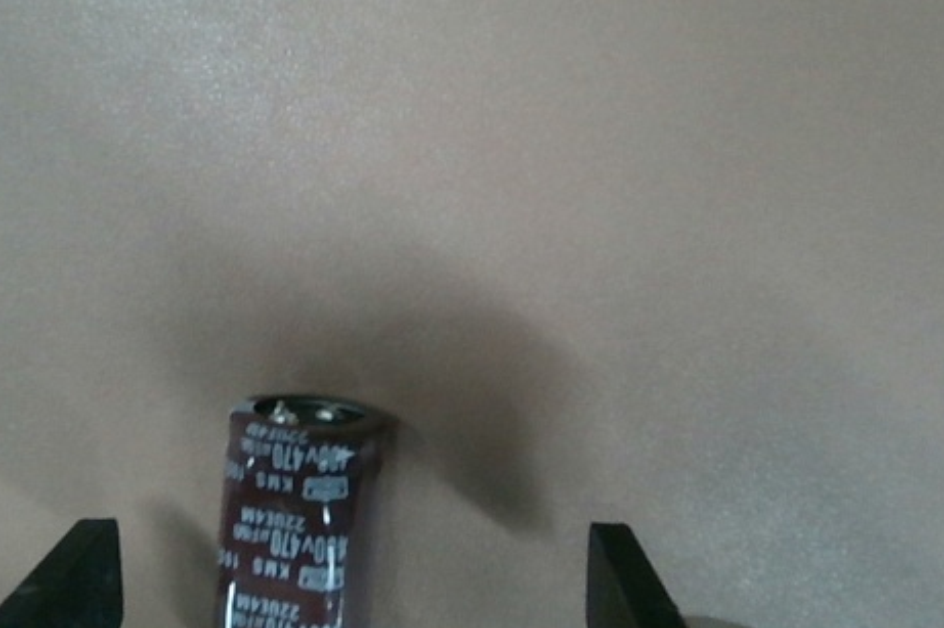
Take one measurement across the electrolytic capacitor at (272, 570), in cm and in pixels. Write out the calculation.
Actual span ≈ 2.7 cm
Edge pixels: (219, 565), (364, 581)
Apparent span = sqrt((364 - 219)^2 + (581 - 565)^2) = 146 px
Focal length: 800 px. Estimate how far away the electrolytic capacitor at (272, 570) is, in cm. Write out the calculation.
Distance from the camera = focal length * actual span / apparent span = 800 * 2.7 / 146 = 14.8 cm
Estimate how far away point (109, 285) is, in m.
0.16
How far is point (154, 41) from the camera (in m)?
0.16
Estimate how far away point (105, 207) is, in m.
0.16
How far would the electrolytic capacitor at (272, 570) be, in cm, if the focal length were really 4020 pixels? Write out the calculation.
Distance from the camera = focal length * actual span / apparent span = 4020 * 2.7 / 146 = 74.3 cm
